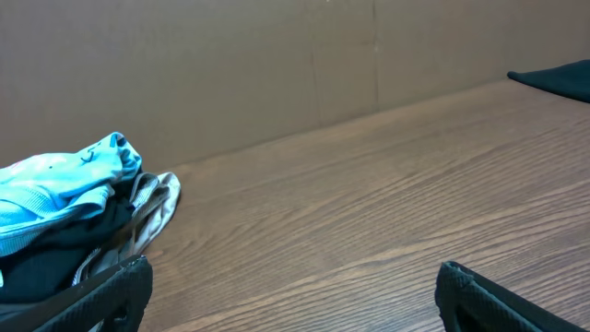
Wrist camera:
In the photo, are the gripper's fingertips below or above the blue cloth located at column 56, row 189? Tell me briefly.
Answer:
In the photo, the gripper's fingertips are below the blue cloth located at column 56, row 189.
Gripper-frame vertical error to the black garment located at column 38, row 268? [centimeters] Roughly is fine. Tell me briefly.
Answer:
Shift 12 centimetres down.
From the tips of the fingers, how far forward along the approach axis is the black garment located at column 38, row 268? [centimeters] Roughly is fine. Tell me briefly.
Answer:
12 centimetres ahead.
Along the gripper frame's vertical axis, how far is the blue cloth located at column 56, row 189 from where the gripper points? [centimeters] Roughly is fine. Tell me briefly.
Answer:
The gripper should go 7 centimetres down.
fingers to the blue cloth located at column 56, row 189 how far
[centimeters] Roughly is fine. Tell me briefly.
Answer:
About 30 centimetres straight-line.
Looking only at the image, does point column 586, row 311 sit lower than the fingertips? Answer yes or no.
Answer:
Yes.
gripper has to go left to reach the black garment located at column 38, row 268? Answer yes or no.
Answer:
yes
